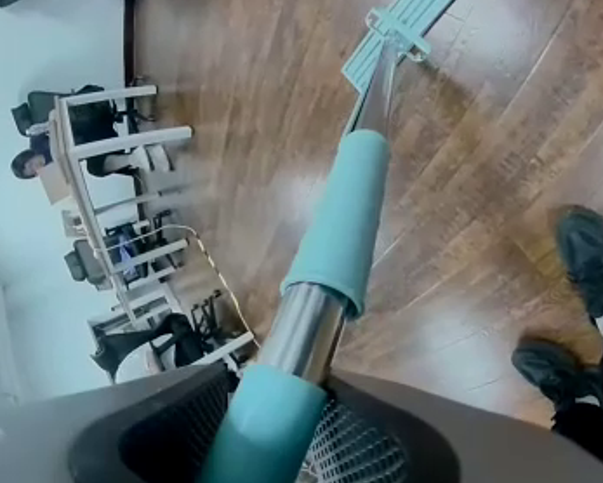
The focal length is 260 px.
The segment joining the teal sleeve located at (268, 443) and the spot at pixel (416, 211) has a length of 49.7 cm.
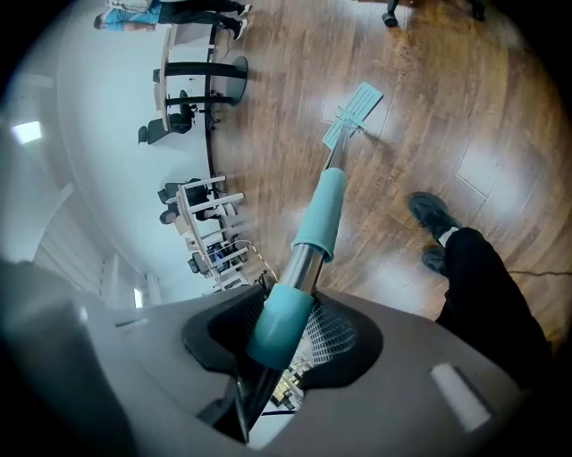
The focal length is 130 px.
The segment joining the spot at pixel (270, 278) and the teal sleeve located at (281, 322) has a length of 154.3 cm.
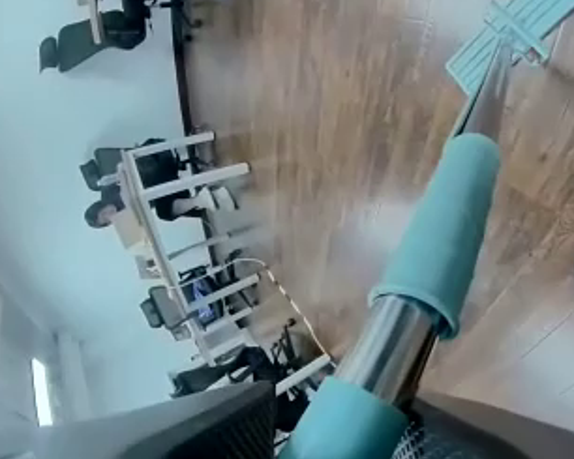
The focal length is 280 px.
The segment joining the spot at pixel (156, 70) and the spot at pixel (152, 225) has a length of 121.7 cm.
